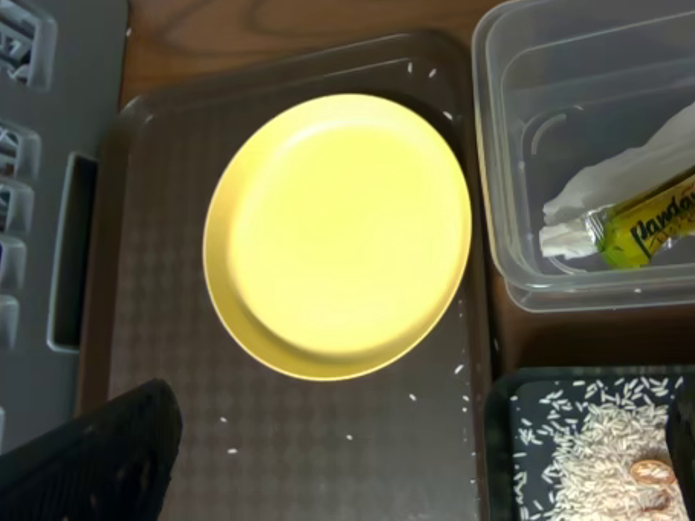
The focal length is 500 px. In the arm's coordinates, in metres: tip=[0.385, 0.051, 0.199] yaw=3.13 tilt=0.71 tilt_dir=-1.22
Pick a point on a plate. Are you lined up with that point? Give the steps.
Plate: pixel (338, 225)
Spot straight below the gripper: (518, 381)
Error right in the image ≈ -0.116 m
Error up in the image ≈ 0.099 m
Image right, in the arm's axes = (cos(yaw), sin(yaw)) = (cos(3.13), sin(3.13)) = (-1.000, 0.012)
Image up, in the arm's axes = (-sin(yaw), cos(yaw)) = (-0.012, -1.000)
Move = error right * image right + error up * image up = -0.116 * (-1.000, 0.012) + 0.099 * (-0.012, -1.000) = (0.115, -0.100) m
Target = tip + move = (0.385, 0.051) + (0.115, -0.100) = (0.500, -0.049) m
Distance to move = sqrt(0.115^2 + (-0.100)^2) = 0.152 m
Lined up (within 0.02 m)? 0.152 >= 0.02, so no
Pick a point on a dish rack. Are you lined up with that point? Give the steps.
Dish rack: pixel (29, 37)
Spot straight below the gripper: (518, 381)
Error right in the image ≈ -0.341 m
Error up in the image ≈ 0.240 m
Image right, in the arm's axes = (cos(yaw), sin(yaw)) = (cos(3.13), sin(3.13)) = (-1.000, 0.012)
Image up, in the arm's axes = (-sin(yaw), cos(yaw)) = (-0.012, -1.000)
Move = error right * image right + error up * image up = -0.341 * (-1.000, 0.012) + 0.240 * (-0.012, -1.000) = (0.338, -0.244) m
Target = tip + move = (0.385, 0.051) + (0.338, -0.244) = (0.723, -0.193) m
Distance to move = sqrt(0.338^2 + (-0.244)^2) = 0.417 m
Lined up (within 0.02 m)? 0.417 >= 0.02, so no
